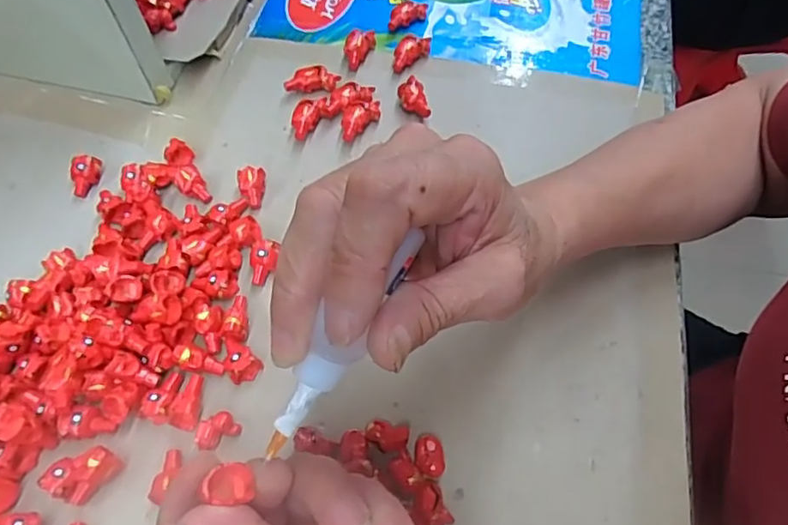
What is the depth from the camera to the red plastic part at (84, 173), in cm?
36.5
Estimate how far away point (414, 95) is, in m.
0.39
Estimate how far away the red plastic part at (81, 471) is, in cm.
27.1
